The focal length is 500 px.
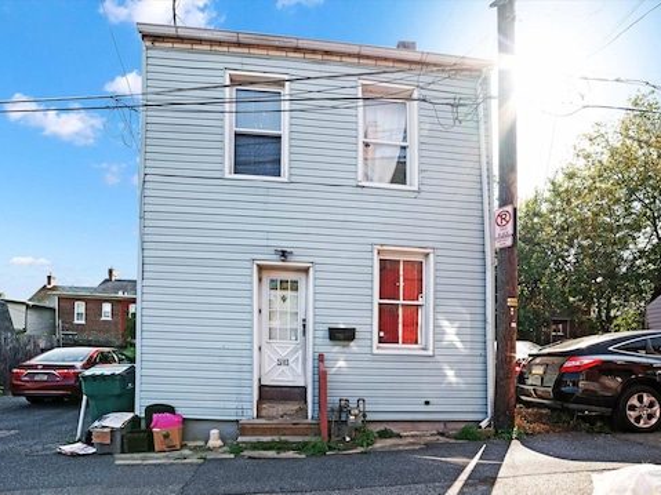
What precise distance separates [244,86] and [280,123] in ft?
2.56

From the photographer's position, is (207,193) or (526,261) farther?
(526,261)

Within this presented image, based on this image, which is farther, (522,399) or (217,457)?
(522,399)

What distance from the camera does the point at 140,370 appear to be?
687 cm

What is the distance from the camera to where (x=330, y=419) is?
22.8ft

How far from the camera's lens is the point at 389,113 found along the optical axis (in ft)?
26.8

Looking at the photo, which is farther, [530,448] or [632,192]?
[632,192]

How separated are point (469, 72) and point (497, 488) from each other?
6193 millimetres

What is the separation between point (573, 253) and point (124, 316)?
86.3 ft

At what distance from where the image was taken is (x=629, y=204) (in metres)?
20.1

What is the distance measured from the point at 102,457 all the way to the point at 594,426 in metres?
6.73

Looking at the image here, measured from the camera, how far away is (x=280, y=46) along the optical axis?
7.55 m

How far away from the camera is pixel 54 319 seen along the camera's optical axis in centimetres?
3142

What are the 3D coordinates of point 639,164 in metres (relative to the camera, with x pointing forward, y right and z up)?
(19.57, 11.74, 3.15)

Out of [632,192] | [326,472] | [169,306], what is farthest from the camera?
[632,192]

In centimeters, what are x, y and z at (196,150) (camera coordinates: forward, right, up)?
(729, -198, 143)

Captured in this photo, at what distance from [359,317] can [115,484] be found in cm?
386

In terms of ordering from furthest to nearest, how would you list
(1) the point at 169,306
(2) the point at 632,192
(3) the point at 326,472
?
(2) the point at 632,192, (1) the point at 169,306, (3) the point at 326,472

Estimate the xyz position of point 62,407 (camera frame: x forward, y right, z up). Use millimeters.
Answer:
(10569, -5815, -3474)

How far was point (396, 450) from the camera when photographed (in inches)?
254

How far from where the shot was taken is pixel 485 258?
8.04 metres

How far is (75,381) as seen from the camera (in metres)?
10.4

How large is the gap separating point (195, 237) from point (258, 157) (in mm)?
1581
